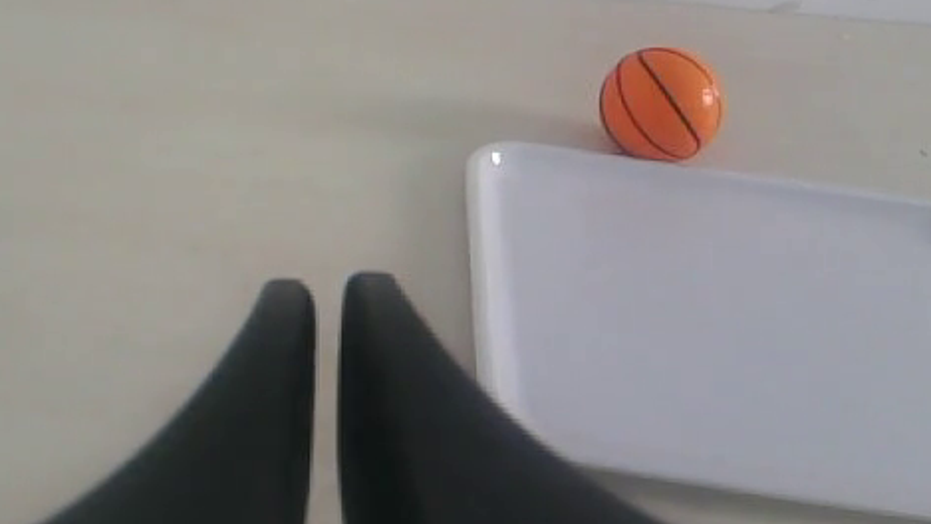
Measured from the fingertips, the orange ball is 42 cm away.
